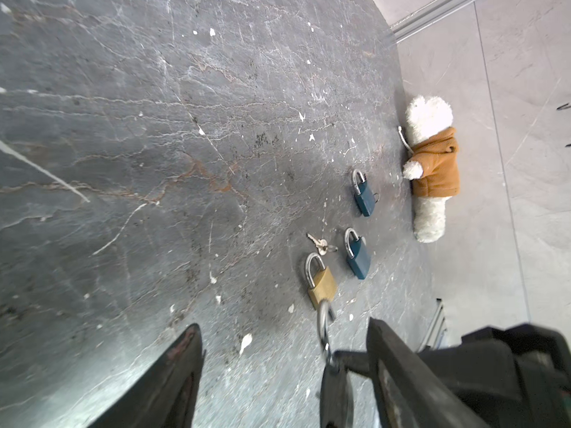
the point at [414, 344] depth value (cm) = 46.2
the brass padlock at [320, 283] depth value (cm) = 23.4
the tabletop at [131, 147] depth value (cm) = 13.0
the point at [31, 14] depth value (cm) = 10.4
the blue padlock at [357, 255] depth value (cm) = 29.1
